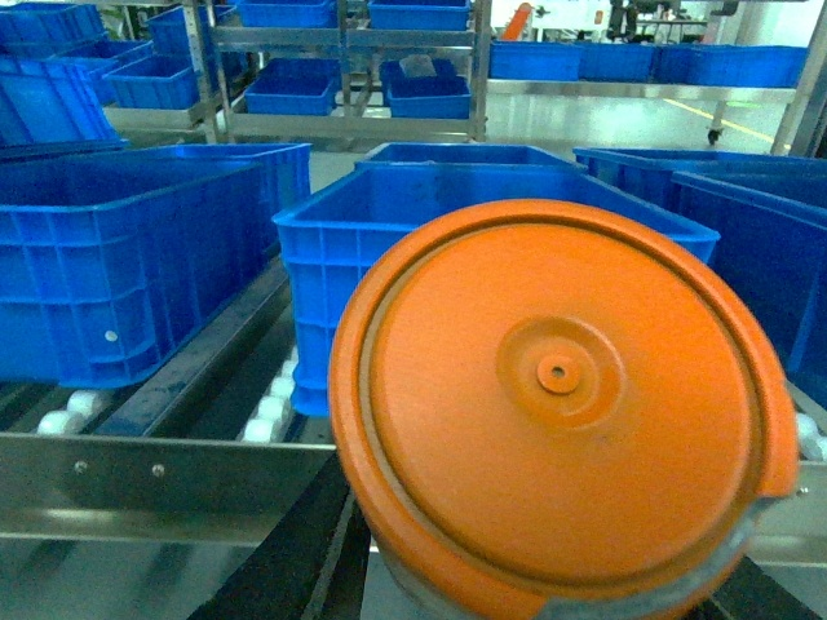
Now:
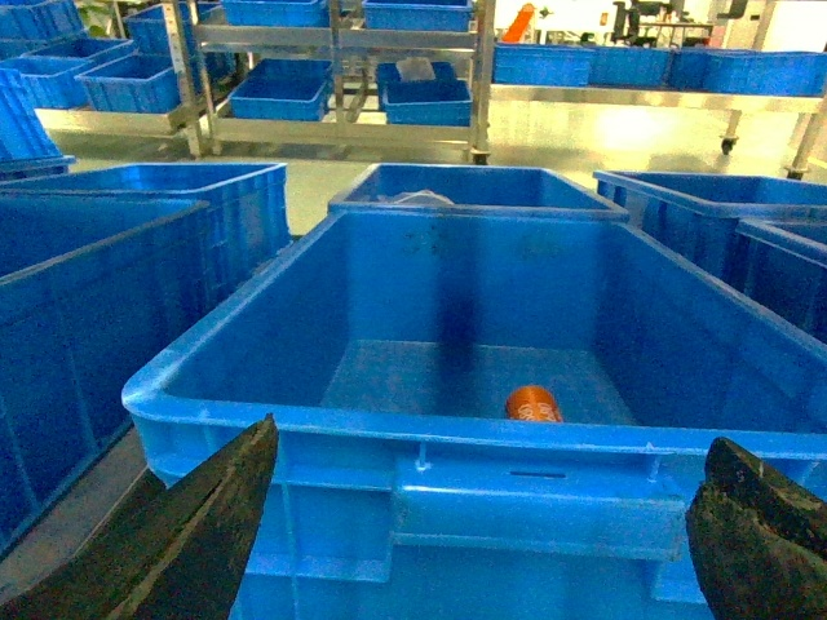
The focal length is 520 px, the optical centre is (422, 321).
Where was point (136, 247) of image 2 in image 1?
[220, 186]
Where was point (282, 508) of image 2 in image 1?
[357, 281]
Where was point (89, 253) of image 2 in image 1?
[197, 184]
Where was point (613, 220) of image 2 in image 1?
[574, 172]
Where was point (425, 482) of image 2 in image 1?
hidden
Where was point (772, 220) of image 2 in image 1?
[699, 172]
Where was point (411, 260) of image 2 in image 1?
[419, 204]
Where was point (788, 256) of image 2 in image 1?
[703, 194]
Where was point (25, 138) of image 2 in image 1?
[92, 123]
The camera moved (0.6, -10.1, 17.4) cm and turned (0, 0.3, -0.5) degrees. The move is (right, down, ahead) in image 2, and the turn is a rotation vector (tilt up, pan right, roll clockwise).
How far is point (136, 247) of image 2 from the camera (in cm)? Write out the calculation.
In image 1: (220, 186)
Lens distortion: small
With the camera's turn undone = (220, 186) rotated by (0, -0.3, 0.5) degrees = (218, 184)
Parallax in x = 218 - 136 = 82 px
Pixels from centre = 218 - 422 = -204 px
Depth = (focal length · move right - pixels from centre · move ahead) / parallax = (520 · 0.6 - (-204) · 17.4) / 82 = (312 - (-3549.6)) / 82 = 3861.6 / 82 = 47.1 cm
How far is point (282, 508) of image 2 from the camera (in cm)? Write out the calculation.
In image 1: (357, 281)
Lens distortion: small
With the camera's turn undone = (357, 281) rotated by (0, -0.3, 0.5) degrees = (355, 280)
Parallax in y = 280 - 508 = -228 px
Pixels from centre = 280 - 321 = -41 px
Depth = (focal length · move down - pixels from centre · move ahead) / parallax = (520 · (-10.1) - (-41) · 17.4) / (-228) = (-5252 - (-713.4)) / (-228) = -4538.6 / (-228) = 19.9 cm
